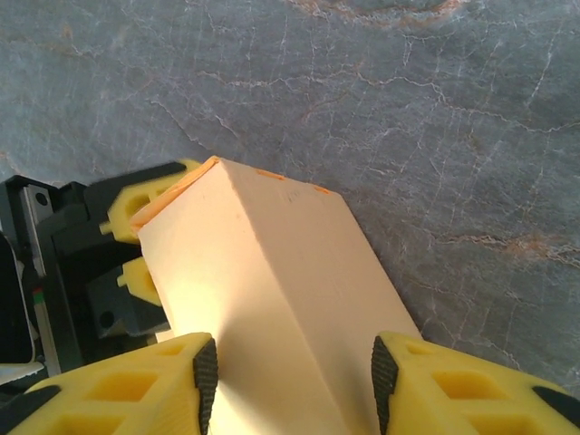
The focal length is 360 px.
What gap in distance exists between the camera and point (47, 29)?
0.32m

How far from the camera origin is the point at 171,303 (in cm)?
11.0

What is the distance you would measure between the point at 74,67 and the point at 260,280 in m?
0.31

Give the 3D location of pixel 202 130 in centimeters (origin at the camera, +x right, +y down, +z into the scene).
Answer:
(-6.0, -5.6, 23.4)

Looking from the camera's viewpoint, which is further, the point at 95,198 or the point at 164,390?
the point at 95,198

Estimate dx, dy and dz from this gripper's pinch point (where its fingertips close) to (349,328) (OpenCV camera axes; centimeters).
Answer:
(1.7, 0.0, 1.6)

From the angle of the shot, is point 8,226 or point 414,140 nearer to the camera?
point 8,226

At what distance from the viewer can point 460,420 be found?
0.05 meters

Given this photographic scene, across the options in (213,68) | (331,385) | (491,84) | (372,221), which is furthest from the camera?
(213,68)

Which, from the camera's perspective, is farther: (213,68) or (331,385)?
(213,68)

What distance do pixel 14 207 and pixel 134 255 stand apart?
5.0cm

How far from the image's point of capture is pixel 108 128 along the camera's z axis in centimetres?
28.3

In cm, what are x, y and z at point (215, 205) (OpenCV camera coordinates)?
(-2.3, -0.3, 10.5)

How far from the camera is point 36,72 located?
0.33 m

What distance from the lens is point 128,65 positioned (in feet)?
0.88

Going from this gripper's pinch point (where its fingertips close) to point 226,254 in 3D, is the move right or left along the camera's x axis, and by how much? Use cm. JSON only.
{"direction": "left", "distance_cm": 2.0}

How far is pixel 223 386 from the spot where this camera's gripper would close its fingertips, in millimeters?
24

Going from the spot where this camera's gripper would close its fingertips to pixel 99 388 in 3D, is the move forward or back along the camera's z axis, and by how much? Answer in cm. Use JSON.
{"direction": "back", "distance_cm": 2.8}

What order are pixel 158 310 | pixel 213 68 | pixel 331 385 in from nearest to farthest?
pixel 331 385 < pixel 158 310 < pixel 213 68

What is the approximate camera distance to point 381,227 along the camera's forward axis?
0.585ft

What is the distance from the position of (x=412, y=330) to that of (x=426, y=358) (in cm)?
9.1

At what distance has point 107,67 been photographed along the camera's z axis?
0.28m

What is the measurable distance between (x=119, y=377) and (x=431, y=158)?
150 mm

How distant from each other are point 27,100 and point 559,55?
1.384 feet

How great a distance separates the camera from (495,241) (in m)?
0.15

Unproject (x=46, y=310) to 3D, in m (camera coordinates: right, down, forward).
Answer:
(-0.090, 0.035, 0.128)

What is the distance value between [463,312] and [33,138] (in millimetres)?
394
